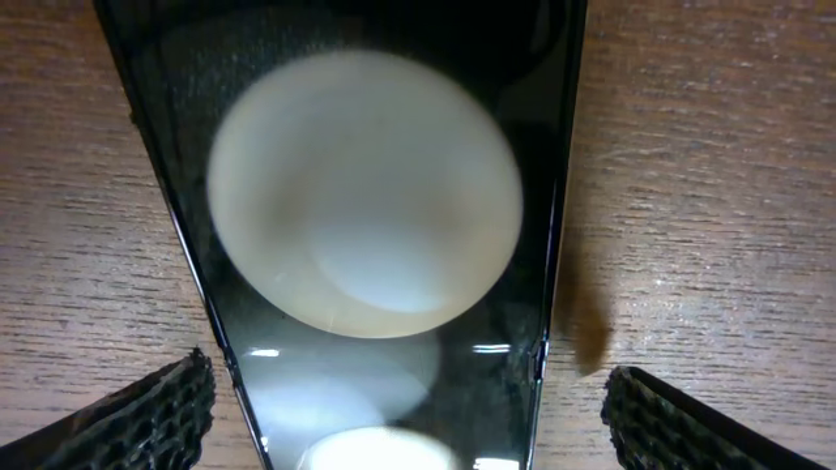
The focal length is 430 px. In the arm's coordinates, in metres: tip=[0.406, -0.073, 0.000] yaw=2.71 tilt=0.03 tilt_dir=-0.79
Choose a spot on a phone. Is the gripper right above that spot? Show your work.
Phone: at (442, 384)
Spot straight below the gripper: (416, 367)
Offset right in the image: about 0.006 m
Offset up in the image: about -0.006 m
Image right, in the arm's axes = (cos(yaw), sin(yaw)) = (cos(2.71), sin(2.71)) = (-0.908, 0.418)
Image up, in the arm's axes = (-sin(yaw), cos(yaw)) = (-0.418, -0.908)
Move = offset right * image right + offset up * image up = 0.006 * (-0.908, 0.418) + (-0.006) * (-0.418, -0.908) = (-0.003, 0.008) m
Target = tip + move = (0.406, -0.073) + (-0.003, 0.008) = (0.403, -0.065) m
Distance to move = sqrt((-0.003)^2 + 0.008^2) = 0.009 m
Lined up (within 0.02 m)? 0.009 < 0.02, so yes
